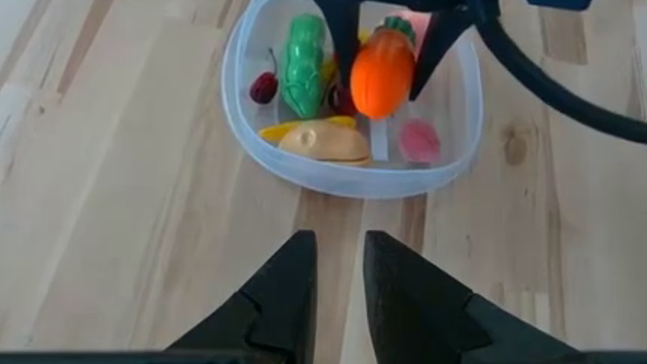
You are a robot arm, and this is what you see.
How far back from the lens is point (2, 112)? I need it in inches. 12.6 inches
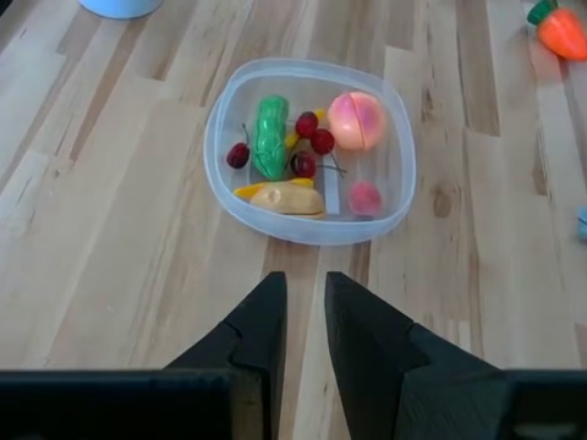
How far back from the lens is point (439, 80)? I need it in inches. 17.9 inches
